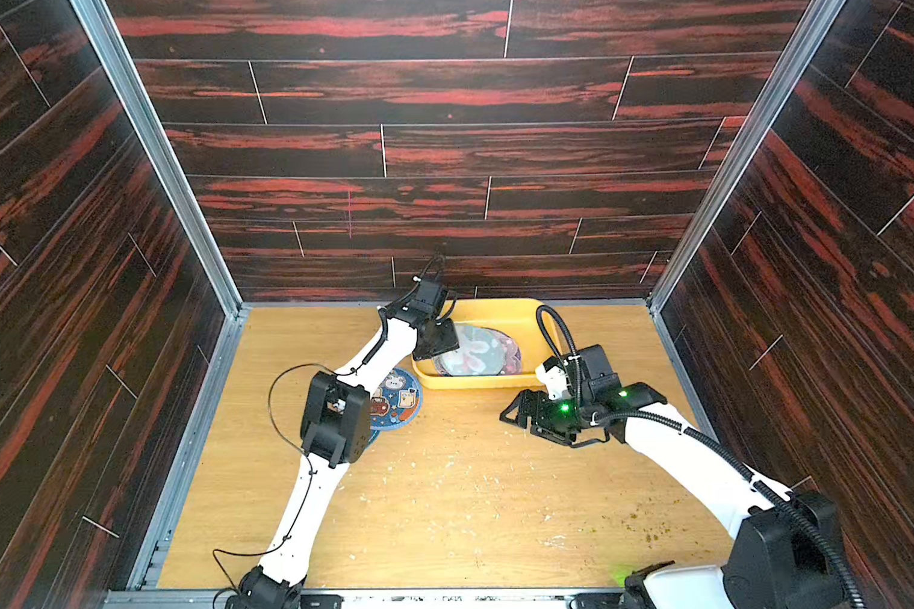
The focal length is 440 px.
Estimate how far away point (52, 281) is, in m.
0.658
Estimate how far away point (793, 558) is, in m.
0.413
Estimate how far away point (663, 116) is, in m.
0.858
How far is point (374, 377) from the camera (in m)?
0.683
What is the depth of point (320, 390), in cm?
64.9
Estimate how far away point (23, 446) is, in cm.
60.6
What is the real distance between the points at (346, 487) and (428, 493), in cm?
16.7
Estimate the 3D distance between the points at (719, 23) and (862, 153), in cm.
32.9
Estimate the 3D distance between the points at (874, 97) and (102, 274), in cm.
125.0
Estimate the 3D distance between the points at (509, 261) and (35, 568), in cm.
106.1
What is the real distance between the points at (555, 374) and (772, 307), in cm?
44.5
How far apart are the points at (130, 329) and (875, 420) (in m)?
1.242
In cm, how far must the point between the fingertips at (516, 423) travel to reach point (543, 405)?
10.6
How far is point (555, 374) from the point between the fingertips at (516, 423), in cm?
12.5
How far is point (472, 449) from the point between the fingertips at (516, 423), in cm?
14.8
